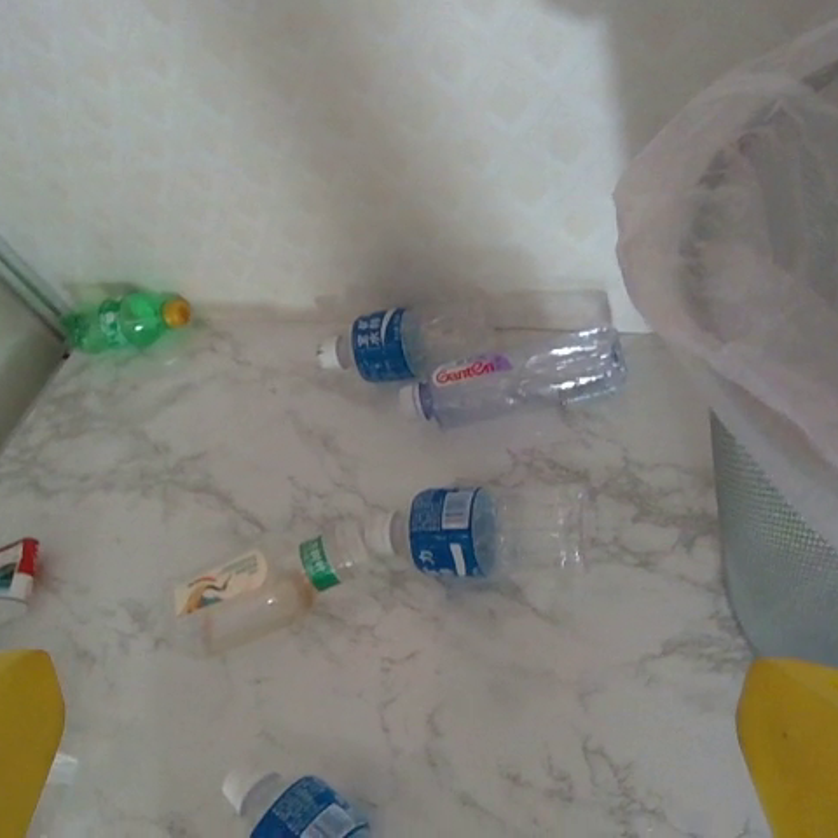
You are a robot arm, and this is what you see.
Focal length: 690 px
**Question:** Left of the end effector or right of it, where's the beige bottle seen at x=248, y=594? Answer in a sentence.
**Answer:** I'm going with left.

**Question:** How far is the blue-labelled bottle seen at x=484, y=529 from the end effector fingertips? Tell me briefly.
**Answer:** 39 centimetres, roughly.

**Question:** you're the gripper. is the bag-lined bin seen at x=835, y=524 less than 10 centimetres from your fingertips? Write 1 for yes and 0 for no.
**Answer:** 0

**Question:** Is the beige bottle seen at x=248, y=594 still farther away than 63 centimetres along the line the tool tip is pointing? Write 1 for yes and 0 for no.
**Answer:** 0

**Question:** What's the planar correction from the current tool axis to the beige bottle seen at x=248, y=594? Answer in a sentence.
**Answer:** Aligning the claw with the beige bottle seen at x=248, y=594 in the gripper frame takes 11 centimetres to the left and 25 centimetres down.

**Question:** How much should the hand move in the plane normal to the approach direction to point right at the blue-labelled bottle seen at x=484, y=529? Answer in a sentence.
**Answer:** It's 6 centimetres to the right and 19 centimetres down.

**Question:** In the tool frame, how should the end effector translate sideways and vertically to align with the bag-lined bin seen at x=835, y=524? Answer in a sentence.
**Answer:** To line the gripper up with the bag-lined bin seen at x=835, y=524 in its own frame, it should move 12 centimetres to the right and 3 centimetres down.

